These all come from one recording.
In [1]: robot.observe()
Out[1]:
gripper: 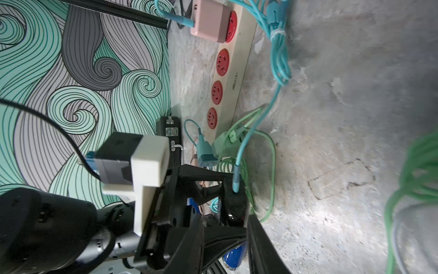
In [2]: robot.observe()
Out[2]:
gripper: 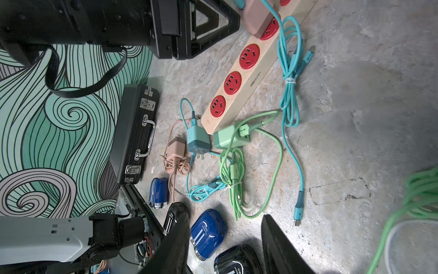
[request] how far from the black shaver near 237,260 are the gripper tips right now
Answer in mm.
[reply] 156 mm
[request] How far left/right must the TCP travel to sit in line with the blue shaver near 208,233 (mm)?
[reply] 24 mm left
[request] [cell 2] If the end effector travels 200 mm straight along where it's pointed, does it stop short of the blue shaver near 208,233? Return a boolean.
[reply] False
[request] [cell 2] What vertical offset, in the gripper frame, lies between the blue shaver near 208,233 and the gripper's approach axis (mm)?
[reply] 157 mm down
